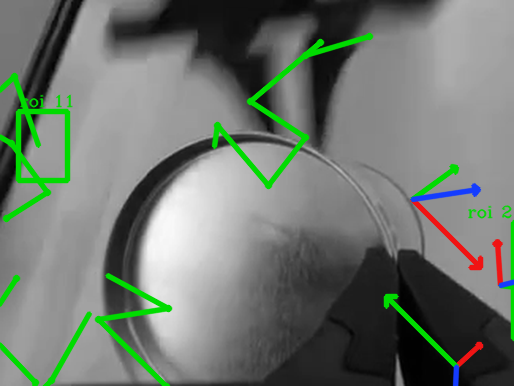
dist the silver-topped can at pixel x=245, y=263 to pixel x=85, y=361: 34.1 cm
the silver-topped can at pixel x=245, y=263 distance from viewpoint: 12.0 cm
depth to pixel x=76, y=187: 48.7 cm
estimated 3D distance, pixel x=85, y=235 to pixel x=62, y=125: 12.1 cm
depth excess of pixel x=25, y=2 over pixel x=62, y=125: 8.6 cm
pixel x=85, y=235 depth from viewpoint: 46.4 cm
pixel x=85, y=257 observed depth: 45.4 cm
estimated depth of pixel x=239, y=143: 12.2 cm
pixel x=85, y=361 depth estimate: 41.7 cm
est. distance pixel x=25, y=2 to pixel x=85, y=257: 32.2 cm
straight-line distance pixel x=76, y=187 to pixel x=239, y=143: 39.5 cm
